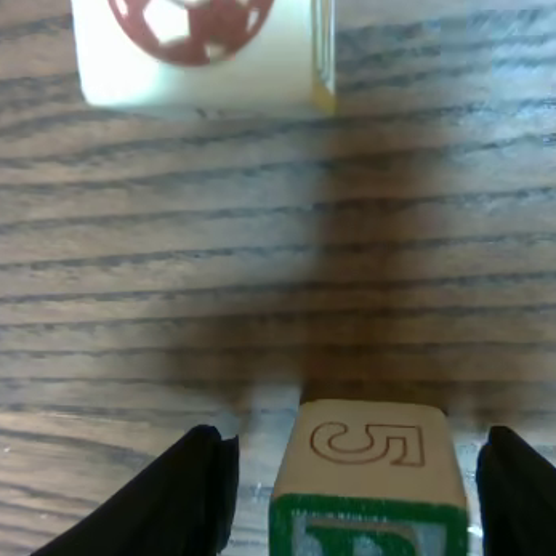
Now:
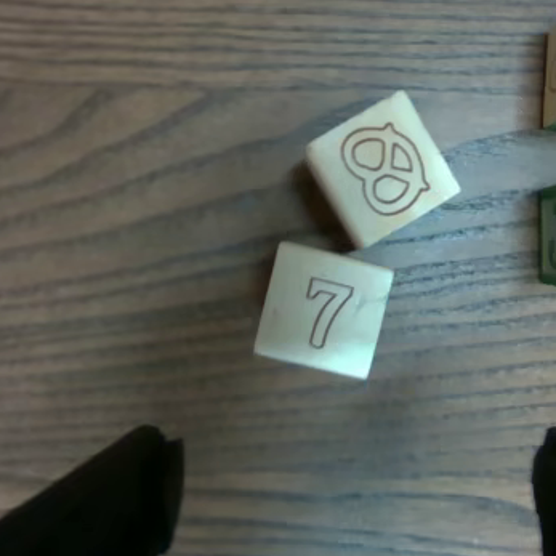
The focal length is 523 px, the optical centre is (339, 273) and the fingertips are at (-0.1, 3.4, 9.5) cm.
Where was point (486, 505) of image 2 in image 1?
[122, 457]
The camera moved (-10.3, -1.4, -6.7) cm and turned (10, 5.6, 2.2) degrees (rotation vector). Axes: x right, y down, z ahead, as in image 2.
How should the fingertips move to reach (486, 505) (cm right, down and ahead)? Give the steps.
In image 1: (122, 457)
Lens distortion: small
Corrected for the turn = (122, 457) rotated by (-10, -5.6, -2.2) degrees = (47, 591)
Shift in x = 47 - 486 = -439 px
Pixels from centre = 47 - 339 = -292 px
Depth = (focal length * move right - pixels from centre * move ahead) / shift = (523 * (-10.3) - (-292) * (-6.7)) / (-439) = (-5386.9 - 1956.4) / (-439) = -7343.3 / (-439) = 16.7 cm
Right of the camera = (x - centre x) * depth / focal length = (486 - 339) * 16.7 / 523 = 4.7 cm
Down from the camera = (y - centre y) * depth / focal length = (505 - 273) * 16.7 / 523 = 7.4 cm
From the fingertips = (right, down, depth) - fingertips = (4.7, 7.4, 16.7) - (-0.1, 3.4, 9.5) = (4.8, 4.0, 7.2) cm
Between the fingers? no
